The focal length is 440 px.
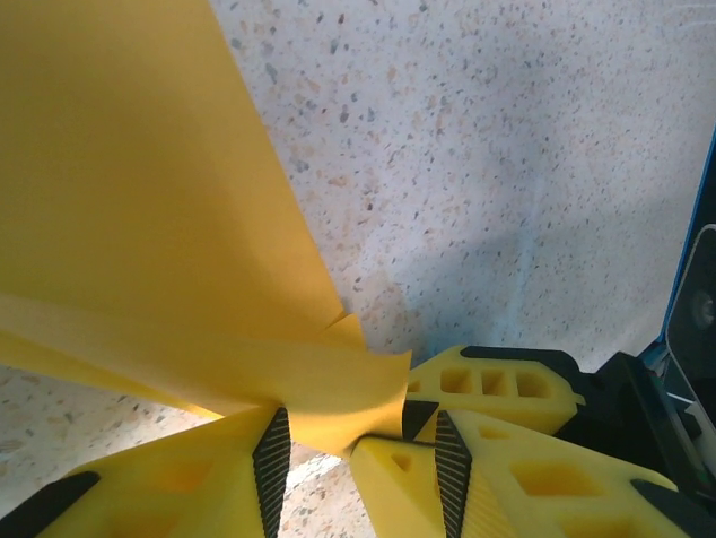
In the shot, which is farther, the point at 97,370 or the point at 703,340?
the point at 703,340

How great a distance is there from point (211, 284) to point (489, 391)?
0.10 meters

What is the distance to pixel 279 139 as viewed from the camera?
0.343ft

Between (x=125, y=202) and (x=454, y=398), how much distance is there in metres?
0.10

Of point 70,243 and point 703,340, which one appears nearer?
point 70,243

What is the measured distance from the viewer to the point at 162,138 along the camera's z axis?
84mm

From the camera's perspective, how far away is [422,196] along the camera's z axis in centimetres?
14.6

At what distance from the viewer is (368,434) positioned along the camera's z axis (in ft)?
0.41

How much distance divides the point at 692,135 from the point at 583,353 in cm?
22.8

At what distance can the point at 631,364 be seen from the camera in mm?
145

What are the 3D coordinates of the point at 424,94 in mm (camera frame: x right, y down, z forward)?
(20, -54, 135)

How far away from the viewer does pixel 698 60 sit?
332mm

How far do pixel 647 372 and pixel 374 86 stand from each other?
126 mm

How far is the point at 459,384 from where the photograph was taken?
14.5 cm

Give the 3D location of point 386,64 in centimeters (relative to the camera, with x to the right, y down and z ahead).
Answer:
(0.8, -5.7, 12.2)

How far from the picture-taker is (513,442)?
0.237ft

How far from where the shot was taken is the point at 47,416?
8.4cm

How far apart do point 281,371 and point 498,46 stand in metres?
0.13

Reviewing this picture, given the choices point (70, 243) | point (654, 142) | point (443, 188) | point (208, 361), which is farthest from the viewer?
point (654, 142)

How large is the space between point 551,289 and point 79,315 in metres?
0.23

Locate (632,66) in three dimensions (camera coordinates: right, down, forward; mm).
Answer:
(156, -115, 246)

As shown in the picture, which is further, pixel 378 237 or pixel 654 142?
pixel 654 142

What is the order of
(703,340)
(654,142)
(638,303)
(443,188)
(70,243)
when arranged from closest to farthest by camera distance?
(70,243)
(703,340)
(443,188)
(654,142)
(638,303)
